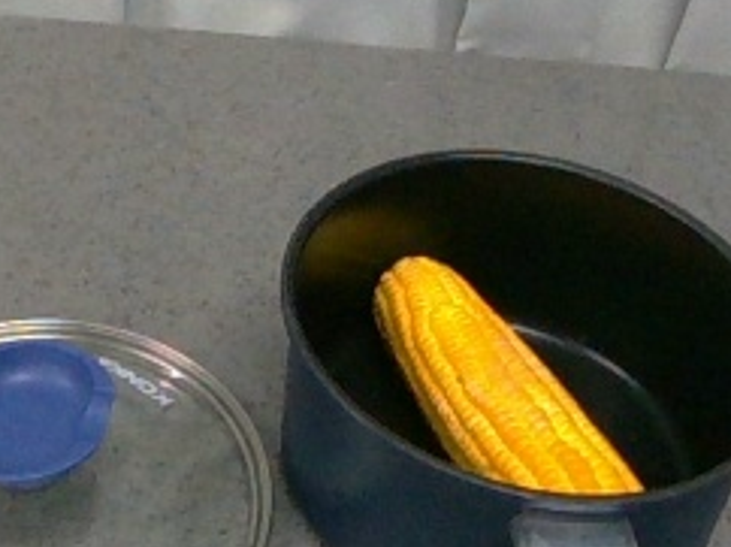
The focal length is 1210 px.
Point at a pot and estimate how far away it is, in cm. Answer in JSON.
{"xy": [638, 306], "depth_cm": 47.3}
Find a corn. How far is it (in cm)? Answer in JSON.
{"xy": [496, 409], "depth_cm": 39.3}
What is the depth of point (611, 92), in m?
0.69
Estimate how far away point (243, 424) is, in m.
0.46
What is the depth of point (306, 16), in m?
0.71
